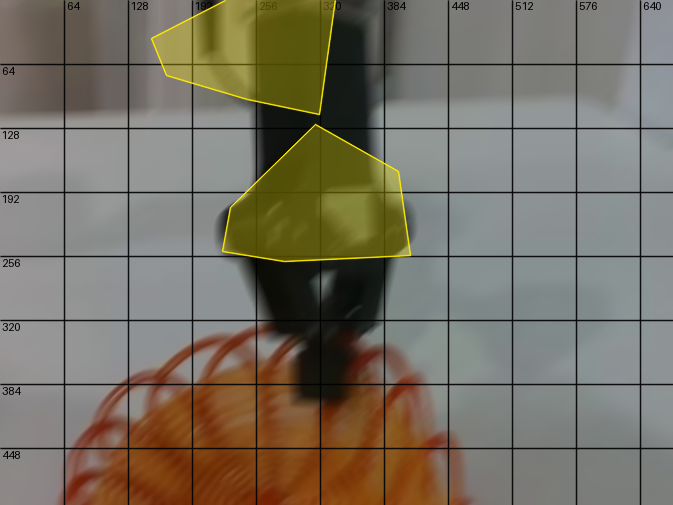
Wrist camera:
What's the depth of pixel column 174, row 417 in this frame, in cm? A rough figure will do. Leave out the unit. 38
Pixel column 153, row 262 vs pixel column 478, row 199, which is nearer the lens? pixel column 153, row 262
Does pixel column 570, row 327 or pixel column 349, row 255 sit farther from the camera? pixel column 570, row 327
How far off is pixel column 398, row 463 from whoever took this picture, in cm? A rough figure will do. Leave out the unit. 37
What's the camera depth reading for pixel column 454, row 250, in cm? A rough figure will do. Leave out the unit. 60
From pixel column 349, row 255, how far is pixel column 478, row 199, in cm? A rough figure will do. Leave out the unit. 33
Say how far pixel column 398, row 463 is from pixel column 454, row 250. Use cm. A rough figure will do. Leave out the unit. 26
